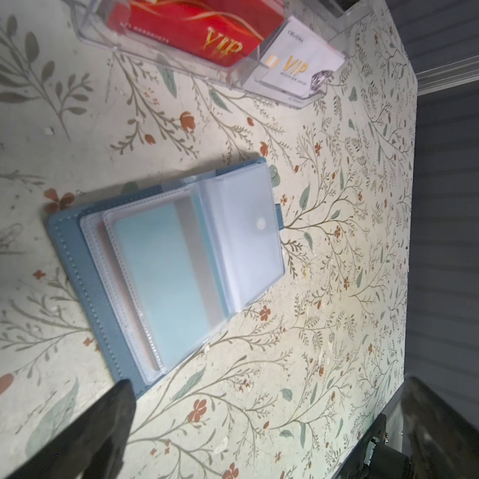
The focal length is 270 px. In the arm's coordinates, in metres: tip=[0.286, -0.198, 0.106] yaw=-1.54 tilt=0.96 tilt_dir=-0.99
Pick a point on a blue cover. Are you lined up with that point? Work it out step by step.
Blue cover: at (62, 223)
Going straight down, the gripper lands at: (141, 336)
Offset right in the picture: about -0.035 m
Offset up in the picture: about 0.057 m
Picture right, in the arm's axes = (cos(yaw), sin(yaw)) = (cos(-1.54), sin(-1.54)) = (0.031, -1.000)
Picture up, in the arm's axes = (-sin(yaw), cos(yaw)) = (1.000, 0.031)
Move = offset right * picture right + offset up * picture up = -0.035 * (0.031, -1.000) + 0.057 * (1.000, 0.031) = (0.056, 0.037) m
Target = tip + move = (0.286, -0.198) + (0.056, 0.037) = (0.342, -0.161) m
Length of the move = sqrt(0.056^2 + 0.037^2) = 0.067 m
Lined up (within 0.02 m)? 0.067 >= 0.02, so no
